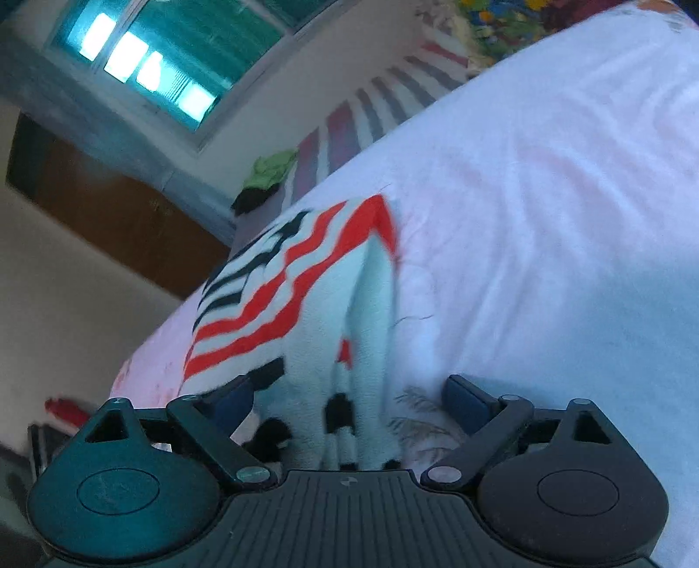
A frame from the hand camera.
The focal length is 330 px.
**From the camera's point of view, how much farther is the brown door at [109, 219] than the green cloth at [273, 168]? [m]**
0.34 m

**From the camera's point of view, how much farther is the point at [288, 152] than the striped cover at [345, 127]? [m]**
0.23 m

**From the camera's point of view, how much farther is the point at [247, 36] than the point at [427, 75]? [m]**
0.22 m

**How far into the scene is the point at [337, 59], counting from the camera? [m]**
1.25 m

**So how far is the brown door at [109, 219] from the green cloth at [273, 168]? [m]**
1.33 m

**What's nearer the camera in this picture, the point at [178, 126] or the point at [288, 57]?**
the point at [288, 57]

